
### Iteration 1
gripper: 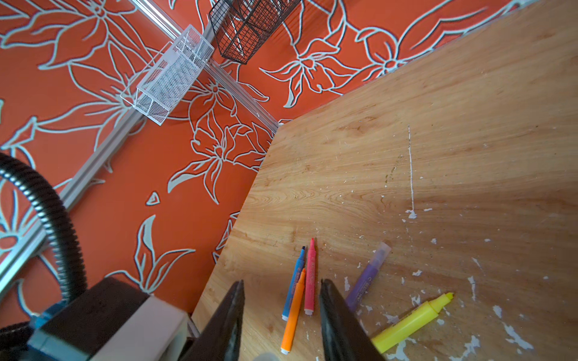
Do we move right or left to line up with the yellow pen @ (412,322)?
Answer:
right
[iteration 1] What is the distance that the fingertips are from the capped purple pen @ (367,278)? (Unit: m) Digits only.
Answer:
0.246

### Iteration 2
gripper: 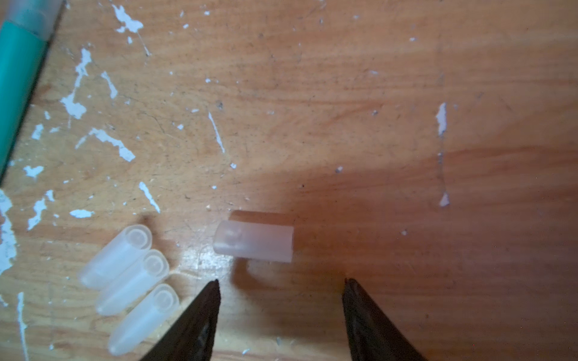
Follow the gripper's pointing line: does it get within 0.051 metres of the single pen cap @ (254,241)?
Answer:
yes

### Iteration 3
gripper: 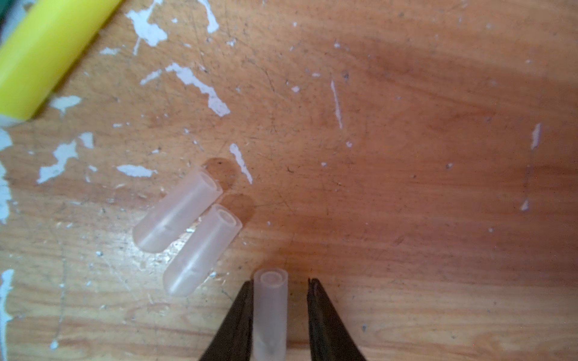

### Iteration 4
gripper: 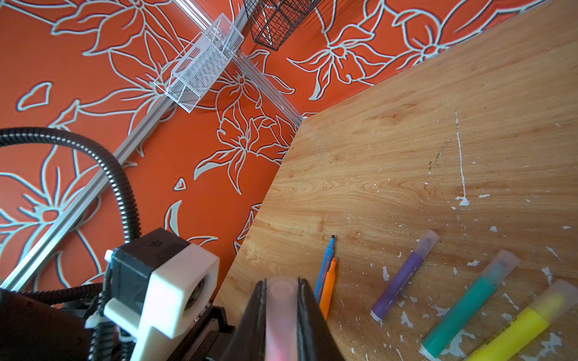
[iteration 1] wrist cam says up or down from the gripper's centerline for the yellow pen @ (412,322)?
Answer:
down
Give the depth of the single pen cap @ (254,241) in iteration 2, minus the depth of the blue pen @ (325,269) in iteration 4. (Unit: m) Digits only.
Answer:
-0.267
